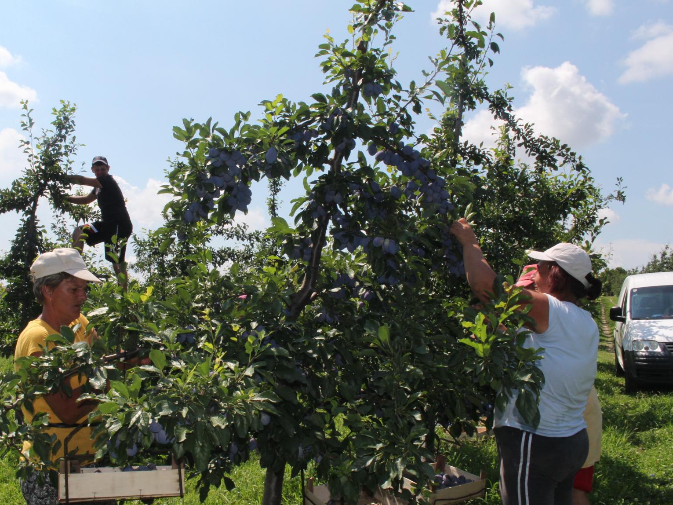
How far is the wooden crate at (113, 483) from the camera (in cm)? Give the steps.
Edges: (58, 480), (184, 480)
Actual span ≈ 38.6 cm
Apparent span = 184 − 58 = 126 px
Focal length ≈ 570 px
Distance = focal length × actual span / apparent span = 570 × 38.6 / 126 = 174.6 cm
